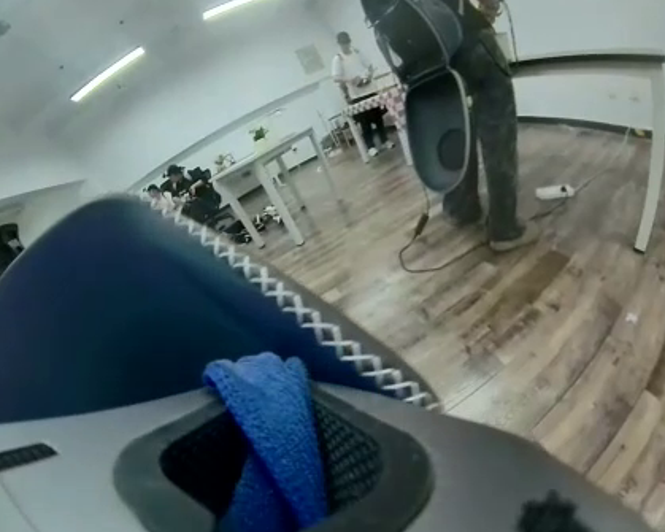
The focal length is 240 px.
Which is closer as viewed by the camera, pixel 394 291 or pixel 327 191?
pixel 394 291

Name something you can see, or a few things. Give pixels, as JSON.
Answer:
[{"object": "person", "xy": [468, 46]}]

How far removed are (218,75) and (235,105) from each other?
670 millimetres

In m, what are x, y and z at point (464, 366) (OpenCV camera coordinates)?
(0.454, 0.332, 0.752)

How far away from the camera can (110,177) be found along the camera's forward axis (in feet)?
10.37

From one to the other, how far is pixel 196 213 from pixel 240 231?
3.370ft

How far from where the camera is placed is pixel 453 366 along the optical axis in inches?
30.28

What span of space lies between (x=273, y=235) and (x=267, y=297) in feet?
7.30

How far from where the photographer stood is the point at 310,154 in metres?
4.54

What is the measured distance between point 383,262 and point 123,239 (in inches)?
51.51

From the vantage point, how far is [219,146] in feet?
12.90

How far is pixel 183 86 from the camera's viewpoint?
3.15 meters

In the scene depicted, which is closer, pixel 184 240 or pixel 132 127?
pixel 184 240

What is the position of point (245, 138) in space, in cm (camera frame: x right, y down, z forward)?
(-161.5, -248.8, 406.9)

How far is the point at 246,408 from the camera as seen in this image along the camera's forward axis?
7.6 centimetres

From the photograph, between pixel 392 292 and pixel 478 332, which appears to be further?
pixel 392 292

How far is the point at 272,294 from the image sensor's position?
109mm

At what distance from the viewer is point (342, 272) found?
1411 millimetres
